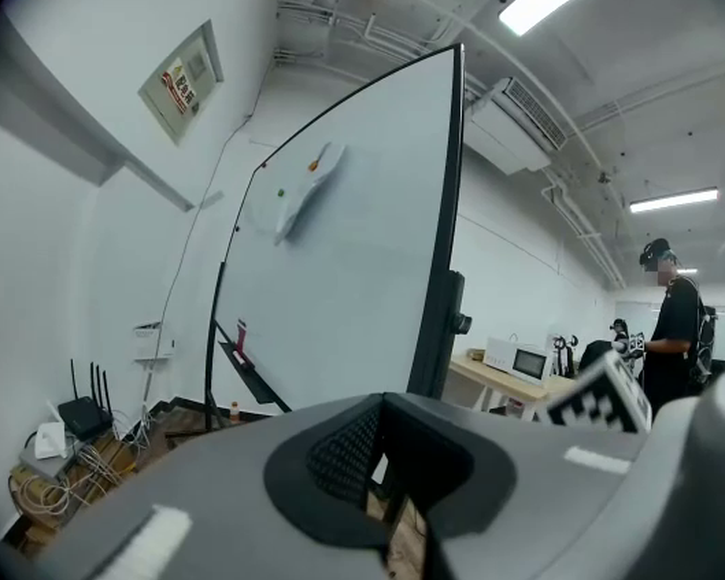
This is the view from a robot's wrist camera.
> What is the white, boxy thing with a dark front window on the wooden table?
It looks like a microwave oven.
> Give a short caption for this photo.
Fisheye robot view of a workroom
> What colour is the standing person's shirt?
Black
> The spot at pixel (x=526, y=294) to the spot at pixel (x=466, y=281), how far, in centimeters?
I'd say 120 centimeters.
